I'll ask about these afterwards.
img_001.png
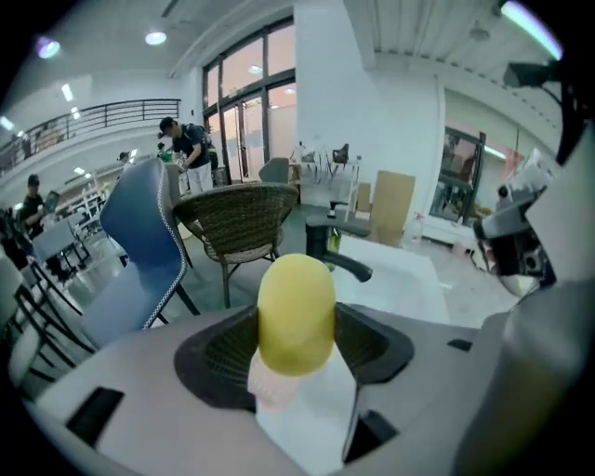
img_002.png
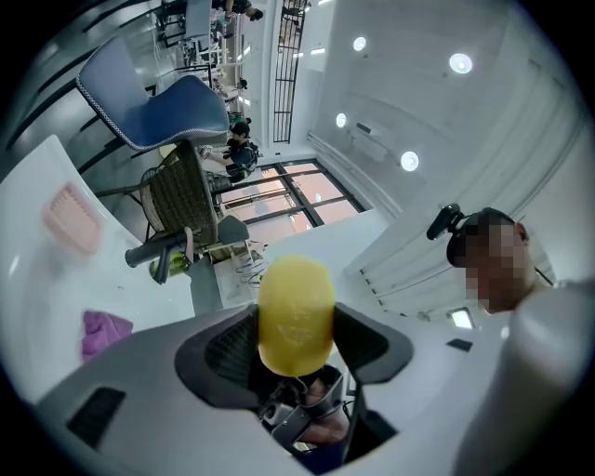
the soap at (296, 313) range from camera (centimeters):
9.5
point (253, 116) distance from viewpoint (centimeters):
385.6
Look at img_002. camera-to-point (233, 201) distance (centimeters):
374.0
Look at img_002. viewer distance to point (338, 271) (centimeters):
268.3
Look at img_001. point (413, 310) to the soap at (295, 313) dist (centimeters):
37.4
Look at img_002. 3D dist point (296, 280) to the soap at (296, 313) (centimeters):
2.5
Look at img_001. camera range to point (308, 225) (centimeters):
21.9
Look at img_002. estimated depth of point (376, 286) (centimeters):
236.2
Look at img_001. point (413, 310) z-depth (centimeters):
27.6
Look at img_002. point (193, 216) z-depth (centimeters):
47.1
